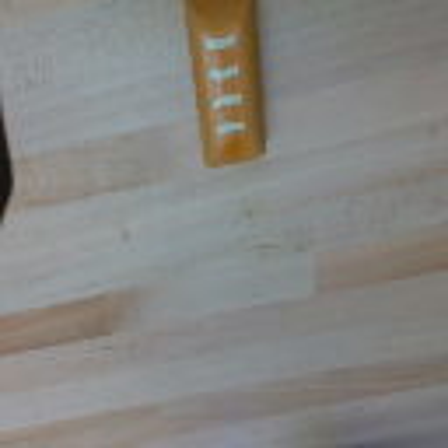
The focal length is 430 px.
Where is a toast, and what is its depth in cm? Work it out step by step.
Pixel: (229, 82)
Endpoints: (198, 84), (260, 76)
Size in pixels = √((260 − 198)² + (84 − 76)²) = 63 px
Actual size ≈ 4.5 cm
Depth = focal length × actual size / size in pixels = 430 × 4.5 / 63 = 30.7 cm
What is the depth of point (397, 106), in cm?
33.6
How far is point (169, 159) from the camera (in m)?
0.352
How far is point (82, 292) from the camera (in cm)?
40.1
